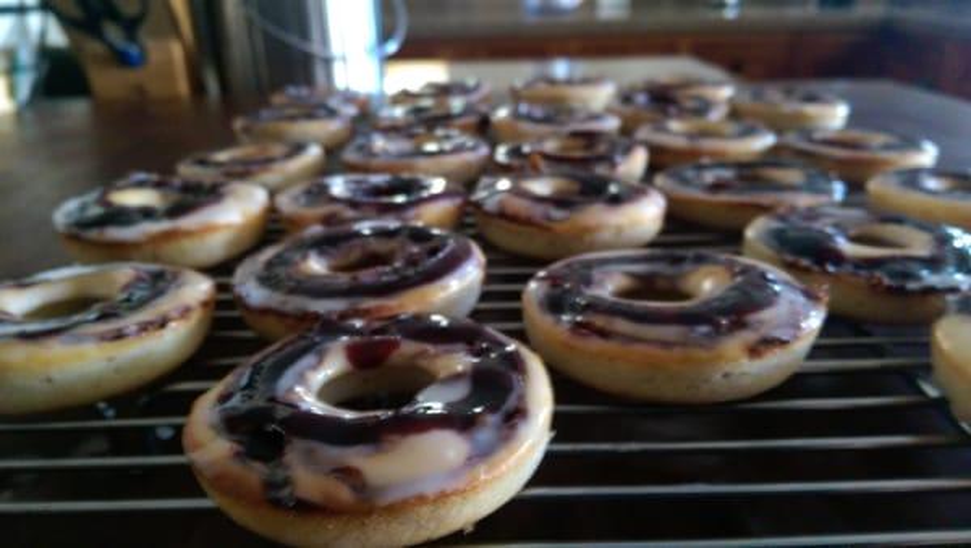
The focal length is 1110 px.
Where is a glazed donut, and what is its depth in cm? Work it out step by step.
Position in the image: (672, 324)
Edge pixels: (523, 314), (818, 333)
Size in pixels = √((818 - 523)² + (333 - 314)²) = 296 px
True size ≈ 7.0 cm
Distance = focal length · true size / size in pixels = 1110 · 7.0 / 296 = 26.2 cm
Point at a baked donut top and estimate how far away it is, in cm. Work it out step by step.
Position in the image: (384, 429)
Edge pixels: (190, 455), (546, 390)
Size in pixels = √((546 - 190)² + (455 - 390)²) = 362 px
True size ≈ 7.4 cm
Distance = focal length · true size / size in pixels = 1110 · 7.4 / 362 = 22.7 cm
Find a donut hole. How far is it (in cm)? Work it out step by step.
Position in the image: (376, 388)
Edge pixels: (318, 396), (436, 379)
Size in pixels = √((436 - 318)² + (396 - 379)²) = 119 px
True size ≈ 2.7 cm
Distance = focal length · true size / size in pixels = 1110 · 2.7 / 119 = 25.2 cm
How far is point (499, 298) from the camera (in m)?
0.32
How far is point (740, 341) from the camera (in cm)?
25.5
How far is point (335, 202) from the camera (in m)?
0.35
